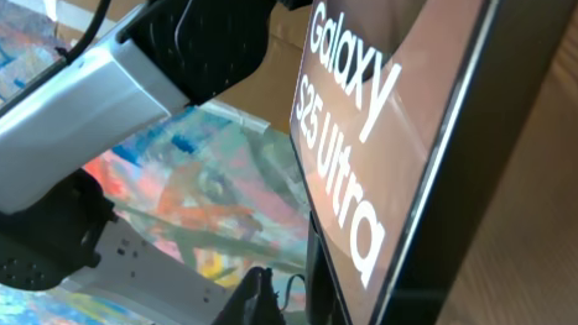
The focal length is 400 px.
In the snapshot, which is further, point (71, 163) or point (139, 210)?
point (139, 210)

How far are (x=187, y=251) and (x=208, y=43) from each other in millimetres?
1166

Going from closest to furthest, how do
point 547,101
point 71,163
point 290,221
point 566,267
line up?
1. point 71,163
2. point 566,267
3. point 547,101
4. point 290,221

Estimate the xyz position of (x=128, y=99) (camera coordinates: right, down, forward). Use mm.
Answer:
(-84, -33, 211)

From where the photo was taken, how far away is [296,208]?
1.161 metres

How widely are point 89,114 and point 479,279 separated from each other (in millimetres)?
359

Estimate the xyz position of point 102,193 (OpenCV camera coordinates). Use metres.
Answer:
(-0.164, 0.027, 0.357)

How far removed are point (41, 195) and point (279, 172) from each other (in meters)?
0.826

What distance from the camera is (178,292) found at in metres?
0.389

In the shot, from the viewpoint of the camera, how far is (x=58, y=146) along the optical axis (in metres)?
0.240

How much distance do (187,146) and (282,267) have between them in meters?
0.520

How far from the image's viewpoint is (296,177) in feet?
3.608

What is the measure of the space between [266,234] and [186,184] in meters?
0.285

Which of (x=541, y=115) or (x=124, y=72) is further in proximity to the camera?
(x=541, y=115)

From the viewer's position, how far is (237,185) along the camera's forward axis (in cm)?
111.8

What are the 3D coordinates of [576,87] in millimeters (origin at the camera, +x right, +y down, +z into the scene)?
(261, -69, 352)

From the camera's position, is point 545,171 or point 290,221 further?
point 290,221

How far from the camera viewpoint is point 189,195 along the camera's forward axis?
3.744 ft

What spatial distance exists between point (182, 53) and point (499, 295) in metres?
0.335

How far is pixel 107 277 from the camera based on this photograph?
34.0 cm

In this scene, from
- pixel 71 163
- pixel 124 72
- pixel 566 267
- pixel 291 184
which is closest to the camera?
pixel 124 72

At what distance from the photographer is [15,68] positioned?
2.999 feet

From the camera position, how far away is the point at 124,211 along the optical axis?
1.179 metres
